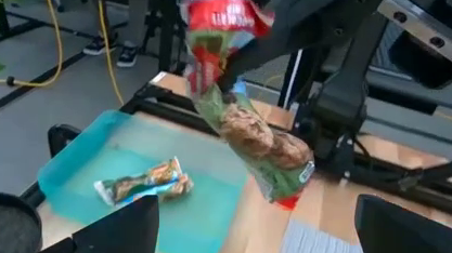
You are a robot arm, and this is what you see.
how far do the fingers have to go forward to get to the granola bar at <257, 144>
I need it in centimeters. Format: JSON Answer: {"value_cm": 5.9}
